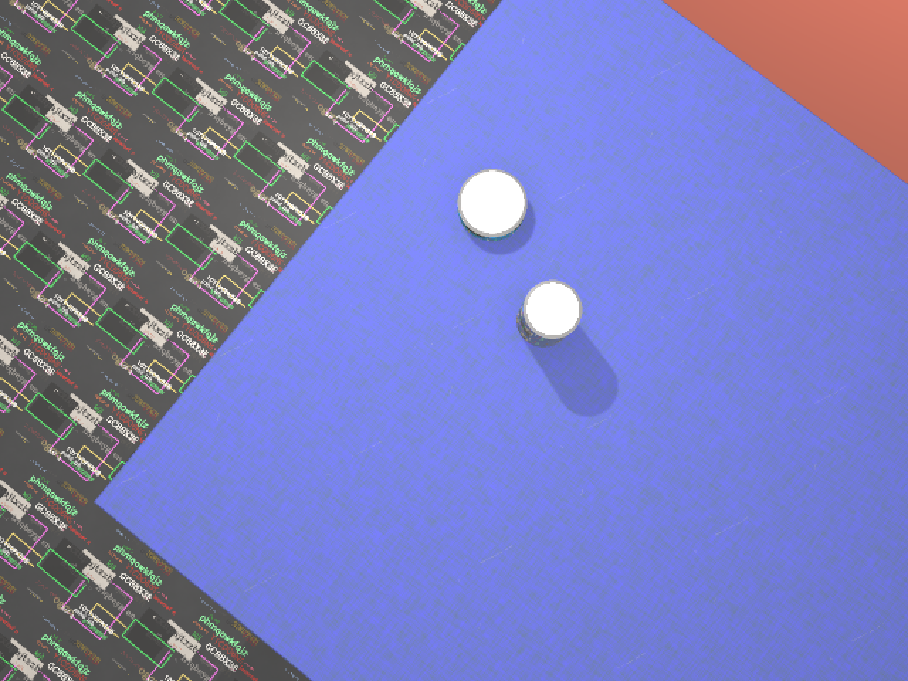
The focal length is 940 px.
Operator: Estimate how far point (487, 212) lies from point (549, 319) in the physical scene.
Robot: 7 inches.
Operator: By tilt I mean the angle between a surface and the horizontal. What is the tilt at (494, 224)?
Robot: 1°.
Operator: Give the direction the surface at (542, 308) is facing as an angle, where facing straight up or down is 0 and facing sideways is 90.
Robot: 0°.
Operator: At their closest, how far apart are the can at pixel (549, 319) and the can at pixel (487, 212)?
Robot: 3 inches.
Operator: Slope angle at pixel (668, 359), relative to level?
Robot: 0°.
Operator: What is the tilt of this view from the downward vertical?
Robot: 5°.
